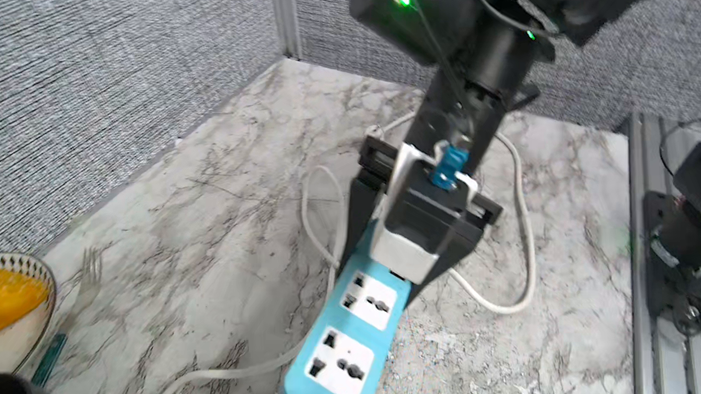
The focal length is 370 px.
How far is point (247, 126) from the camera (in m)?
0.66
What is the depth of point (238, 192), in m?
0.55
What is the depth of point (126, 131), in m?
0.59
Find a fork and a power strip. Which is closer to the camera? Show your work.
Fork: pixel (93, 255), depth ≈ 48.3 cm
Power strip: pixel (334, 374), depth ≈ 19.7 cm
Compare the depths: 19.7 < 48.3
Closer: power strip
